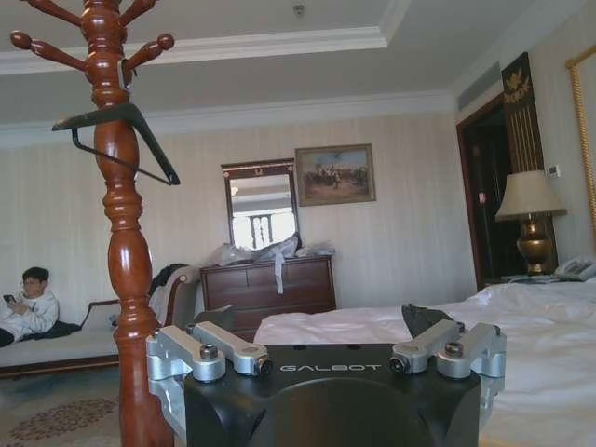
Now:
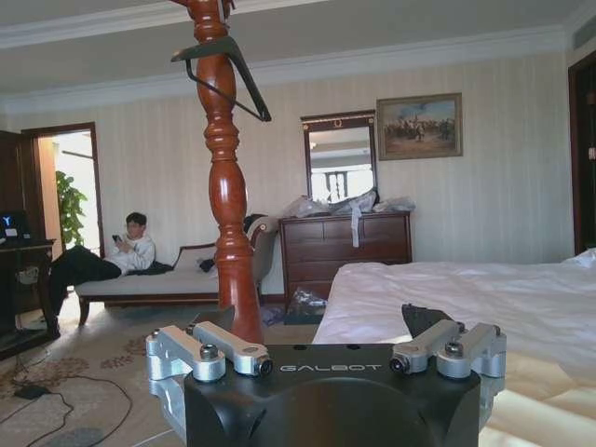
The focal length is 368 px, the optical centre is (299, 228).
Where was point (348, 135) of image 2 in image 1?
[270, 180]
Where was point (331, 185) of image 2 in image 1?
[256, 229]
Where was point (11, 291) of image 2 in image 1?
out of view
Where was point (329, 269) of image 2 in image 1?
[254, 317]
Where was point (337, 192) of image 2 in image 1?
[261, 236]
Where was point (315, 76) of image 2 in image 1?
[234, 126]
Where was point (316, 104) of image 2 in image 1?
[236, 152]
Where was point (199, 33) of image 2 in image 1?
[97, 98]
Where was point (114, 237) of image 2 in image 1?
[5, 297]
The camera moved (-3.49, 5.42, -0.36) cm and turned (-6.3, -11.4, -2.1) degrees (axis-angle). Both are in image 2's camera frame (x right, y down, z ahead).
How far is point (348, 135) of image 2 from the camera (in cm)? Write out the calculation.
Match in image 1: (270, 180)
Lens distortion: small
Without the rotation = (270, 180) rotated by (6.3, 11.4, 2.1) degrees = (346, 138)
Disparity in y = 138 - 135 = 3 px, too small to triangulate
Estimated depth ≈ 368.9 cm
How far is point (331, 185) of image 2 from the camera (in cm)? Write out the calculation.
Match in image 1: (256, 229)
Lens distortion: small
Without the rotation = (256, 229) rotated by (6.3, 11.4, 2.1) degrees = (330, 188)
Disparity in y = 188 - 185 = 3 px, too small to triangulate
Estimated depth ≈ 372.8 cm
